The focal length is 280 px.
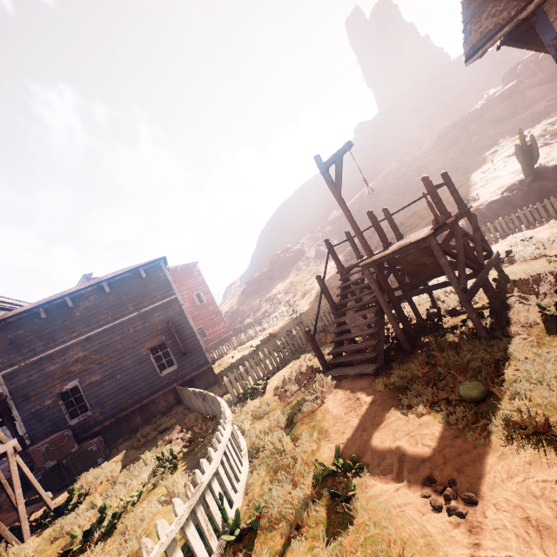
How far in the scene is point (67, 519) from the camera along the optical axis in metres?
7.12

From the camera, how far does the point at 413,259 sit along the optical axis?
23.3 feet

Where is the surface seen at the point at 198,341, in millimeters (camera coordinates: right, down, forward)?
(-4184, 3315, 14633)

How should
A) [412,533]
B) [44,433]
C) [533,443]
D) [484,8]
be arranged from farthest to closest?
[44,433] > [484,8] > [533,443] > [412,533]

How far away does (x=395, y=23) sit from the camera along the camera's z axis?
6706 cm

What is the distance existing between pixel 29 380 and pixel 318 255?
42237 millimetres

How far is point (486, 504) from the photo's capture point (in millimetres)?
2688

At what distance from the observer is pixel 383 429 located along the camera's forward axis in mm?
4480

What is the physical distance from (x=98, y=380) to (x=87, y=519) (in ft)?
25.1

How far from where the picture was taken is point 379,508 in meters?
3.14

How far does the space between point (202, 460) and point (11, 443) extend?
7688mm

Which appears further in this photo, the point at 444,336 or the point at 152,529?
the point at 444,336

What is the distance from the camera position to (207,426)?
806 cm

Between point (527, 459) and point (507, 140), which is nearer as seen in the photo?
point (527, 459)

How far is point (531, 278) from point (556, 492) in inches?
218

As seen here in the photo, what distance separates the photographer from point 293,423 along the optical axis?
19.6 feet

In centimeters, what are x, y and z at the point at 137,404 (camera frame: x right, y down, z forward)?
(-664, 594, 1315)

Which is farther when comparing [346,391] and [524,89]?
[524,89]

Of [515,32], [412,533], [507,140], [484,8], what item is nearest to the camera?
[412,533]

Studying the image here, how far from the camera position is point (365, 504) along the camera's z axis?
3.31m

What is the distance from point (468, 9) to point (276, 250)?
204ft

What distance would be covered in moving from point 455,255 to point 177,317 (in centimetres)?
1274

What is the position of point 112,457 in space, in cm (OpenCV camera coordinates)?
(-646, 696, 1084)
